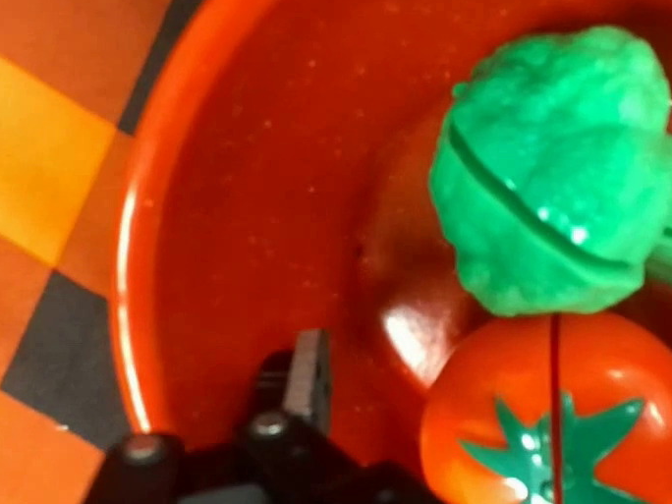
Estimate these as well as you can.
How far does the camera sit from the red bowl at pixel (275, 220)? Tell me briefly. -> Roughly 17.0 cm.
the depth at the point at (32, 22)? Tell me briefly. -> I'd say 19.0 cm.
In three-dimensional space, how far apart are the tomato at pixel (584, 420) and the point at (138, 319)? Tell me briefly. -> Looks like 9.1 cm.
